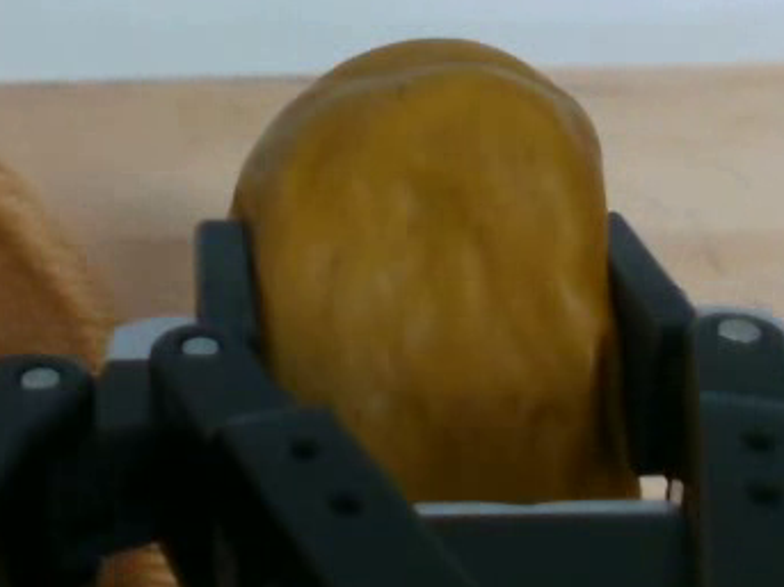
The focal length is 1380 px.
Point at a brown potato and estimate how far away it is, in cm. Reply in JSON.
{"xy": [435, 247], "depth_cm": 16.6}
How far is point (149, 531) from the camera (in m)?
0.148
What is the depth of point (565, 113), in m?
0.177
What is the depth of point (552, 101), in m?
0.176
